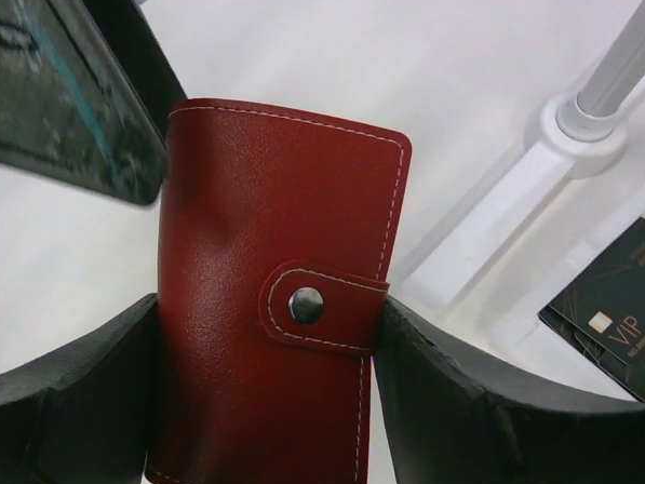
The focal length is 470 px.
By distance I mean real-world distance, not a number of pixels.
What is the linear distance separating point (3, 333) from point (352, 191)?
0.335 metres

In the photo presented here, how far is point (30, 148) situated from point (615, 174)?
0.370 metres

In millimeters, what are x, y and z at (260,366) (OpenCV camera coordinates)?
(-15, 31, 114)

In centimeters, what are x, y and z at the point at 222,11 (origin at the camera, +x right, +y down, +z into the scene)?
(-9.9, -22.7, 45.3)

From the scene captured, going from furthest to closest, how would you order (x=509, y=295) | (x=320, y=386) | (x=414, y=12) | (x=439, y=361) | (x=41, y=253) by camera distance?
(x=414, y=12) > (x=41, y=253) > (x=509, y=295) > (x=320, y=386) > (x=439, y=361)

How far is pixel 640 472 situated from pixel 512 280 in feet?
0.953

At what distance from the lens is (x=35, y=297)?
34.1 cm

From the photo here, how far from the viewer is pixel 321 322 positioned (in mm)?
118

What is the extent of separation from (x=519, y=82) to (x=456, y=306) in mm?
194

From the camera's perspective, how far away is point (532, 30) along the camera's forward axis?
0.408 metres

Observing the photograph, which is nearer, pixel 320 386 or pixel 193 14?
pixel 320 386

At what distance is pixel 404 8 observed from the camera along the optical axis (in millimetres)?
432

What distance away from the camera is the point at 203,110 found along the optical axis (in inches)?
4.92

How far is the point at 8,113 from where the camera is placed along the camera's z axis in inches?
3.18

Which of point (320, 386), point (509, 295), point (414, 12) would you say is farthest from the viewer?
point (414, 12)

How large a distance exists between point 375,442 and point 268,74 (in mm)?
310

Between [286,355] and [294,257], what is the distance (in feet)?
0.081

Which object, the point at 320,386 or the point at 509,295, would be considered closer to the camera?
the point at 320,386

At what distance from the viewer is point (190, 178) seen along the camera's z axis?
0.125m

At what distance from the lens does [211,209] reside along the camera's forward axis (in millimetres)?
121

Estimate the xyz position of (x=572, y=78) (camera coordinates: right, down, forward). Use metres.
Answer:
(0.192, -0.127, 0.385)

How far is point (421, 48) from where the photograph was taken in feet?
1.347

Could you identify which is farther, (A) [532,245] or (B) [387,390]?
(A) [532,245]
